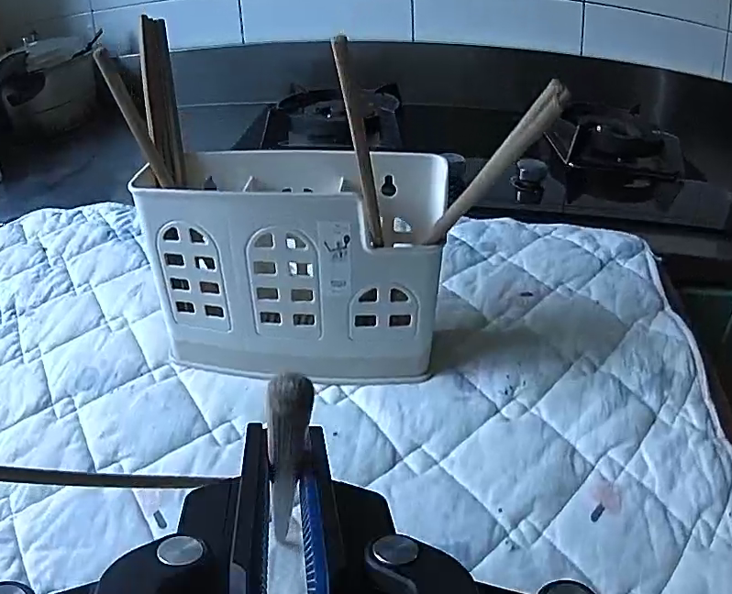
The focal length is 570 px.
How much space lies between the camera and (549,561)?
0.900ft

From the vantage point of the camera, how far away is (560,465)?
1.082 feet

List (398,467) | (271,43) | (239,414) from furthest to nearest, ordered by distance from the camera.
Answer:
(271,43) → (239,414) → (398,467)

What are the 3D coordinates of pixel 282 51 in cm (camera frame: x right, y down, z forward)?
(-14.6, -46.7, 99.7)

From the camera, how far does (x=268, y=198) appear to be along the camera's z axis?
0.313 meters

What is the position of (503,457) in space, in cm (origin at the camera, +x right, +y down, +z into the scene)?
(8.7, 9.9, 33.6)

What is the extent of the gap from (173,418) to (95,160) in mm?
643

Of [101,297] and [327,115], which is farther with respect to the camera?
[327,115]

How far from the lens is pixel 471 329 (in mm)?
441

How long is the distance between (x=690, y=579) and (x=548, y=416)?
0.492ft

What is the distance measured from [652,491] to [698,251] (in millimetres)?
408

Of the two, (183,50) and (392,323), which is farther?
(183,50)

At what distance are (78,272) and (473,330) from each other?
37.5 cm

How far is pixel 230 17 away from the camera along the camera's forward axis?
98.7 centimetres

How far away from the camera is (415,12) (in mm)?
960

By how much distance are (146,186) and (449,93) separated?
0.797 m

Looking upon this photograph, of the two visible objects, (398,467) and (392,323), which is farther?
(392,323)

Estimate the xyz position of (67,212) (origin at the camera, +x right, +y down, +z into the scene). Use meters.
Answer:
(-0.359, -0.105, 0.613)

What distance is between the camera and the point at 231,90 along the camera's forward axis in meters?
1.044

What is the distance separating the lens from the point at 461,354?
41.6 cm

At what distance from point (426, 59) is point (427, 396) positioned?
0.793 m

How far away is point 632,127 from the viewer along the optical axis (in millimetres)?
801

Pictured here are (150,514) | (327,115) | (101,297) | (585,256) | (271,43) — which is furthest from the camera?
(271,43)
